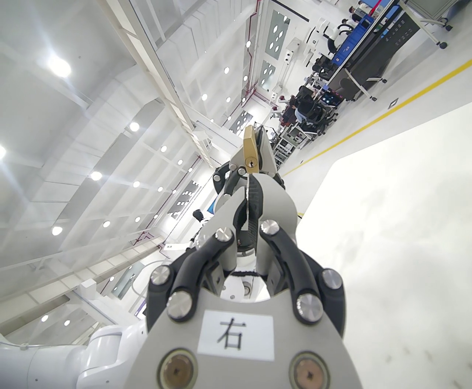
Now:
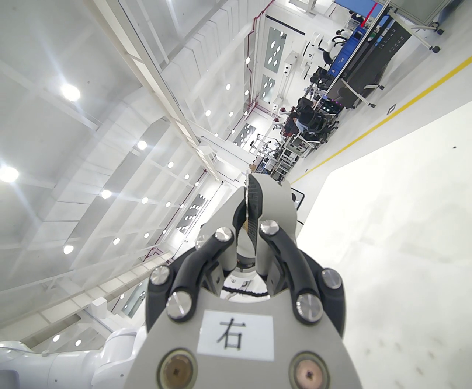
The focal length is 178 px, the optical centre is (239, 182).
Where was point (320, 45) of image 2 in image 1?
[325, 32]
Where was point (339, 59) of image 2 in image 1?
[344, 47]
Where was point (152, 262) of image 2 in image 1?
[143, 246]
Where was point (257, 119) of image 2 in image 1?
[254, 107]
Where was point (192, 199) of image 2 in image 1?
[185, 185]
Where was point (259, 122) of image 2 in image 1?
[256, 110]
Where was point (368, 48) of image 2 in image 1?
[374, 39]
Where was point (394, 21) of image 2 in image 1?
[404, 12]
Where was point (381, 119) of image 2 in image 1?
[382, 113]
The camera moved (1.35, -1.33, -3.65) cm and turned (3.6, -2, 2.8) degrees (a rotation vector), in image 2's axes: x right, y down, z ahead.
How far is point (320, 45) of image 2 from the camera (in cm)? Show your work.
In image 1: (325, 32)
Lens distortion: too large to triangulate
Depth ≈ 301.1 cm
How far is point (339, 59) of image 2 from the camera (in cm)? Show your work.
In image 1: (344, 47)
Lens distortion: too large to triangulate
Depth ≈ 228.9 cm
